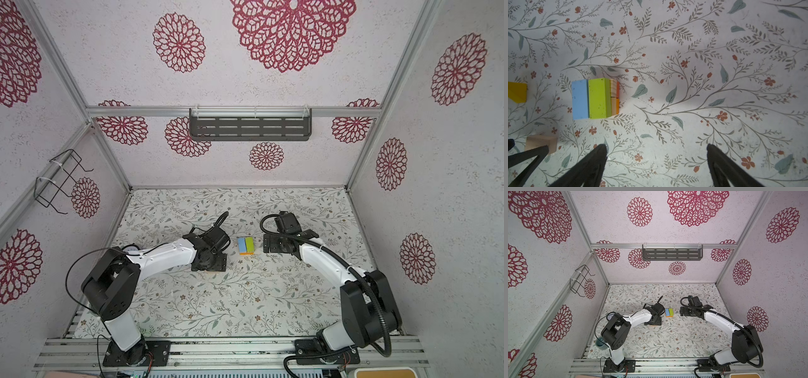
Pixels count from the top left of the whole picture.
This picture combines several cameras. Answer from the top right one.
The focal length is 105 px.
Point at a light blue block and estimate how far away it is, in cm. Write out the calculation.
Pixel: (580, 99)
Edges: (579, 80), (580, 119)
Span in pixels = √((580 − 579)² + (119 − 80)²) = 39 px
Actual span ≈ 6.0 cm
Distance from the camera = focal length × actual span ÷ span in pixels = 105 × 6.0 ÷ 39 = 16.2 cm
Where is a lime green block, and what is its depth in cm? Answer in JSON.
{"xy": [598, 98], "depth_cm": 16.6}
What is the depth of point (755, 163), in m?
0.164
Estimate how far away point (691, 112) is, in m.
0.185
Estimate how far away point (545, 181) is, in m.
0.219
